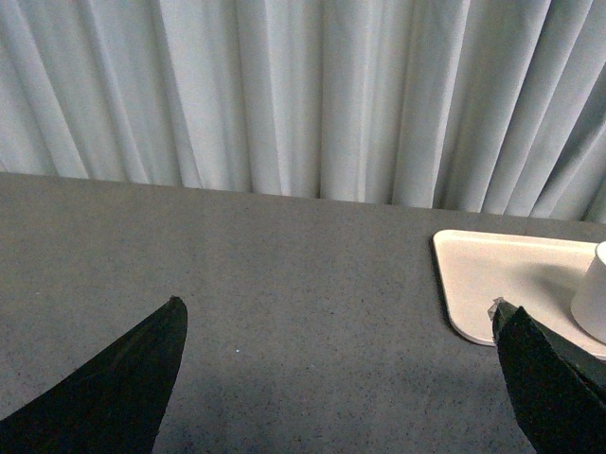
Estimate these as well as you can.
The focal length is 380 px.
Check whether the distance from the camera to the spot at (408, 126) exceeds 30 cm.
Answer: Yes
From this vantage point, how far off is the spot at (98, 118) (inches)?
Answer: About 27.8 in
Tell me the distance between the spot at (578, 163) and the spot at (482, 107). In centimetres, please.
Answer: About 17.2 cm
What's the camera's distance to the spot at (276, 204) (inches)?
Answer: About 27.3 in
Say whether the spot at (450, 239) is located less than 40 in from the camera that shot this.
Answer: Yes
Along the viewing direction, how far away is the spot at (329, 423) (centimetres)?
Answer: About 32.4 cm
